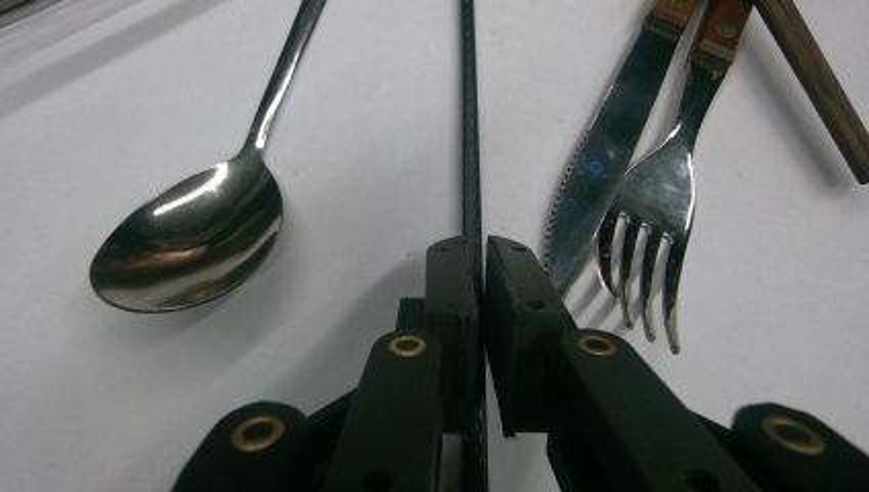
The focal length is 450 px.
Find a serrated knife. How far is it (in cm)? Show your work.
Pixel: (595, 169)
Endpoints: (588, 129), (633, 149)
Size in the image = √((633 − 588)² + (149 − 129)²) = 49 px
True size ≈ 1.4 cm
Depth = focal length × true size / size in the image = 450 × 1.4 / 49 = 12.9 cm
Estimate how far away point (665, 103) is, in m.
0.139
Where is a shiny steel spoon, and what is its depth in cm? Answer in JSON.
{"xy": [191, 242], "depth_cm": 9.5}
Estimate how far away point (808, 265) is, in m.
0.126
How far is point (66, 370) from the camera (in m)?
0.102
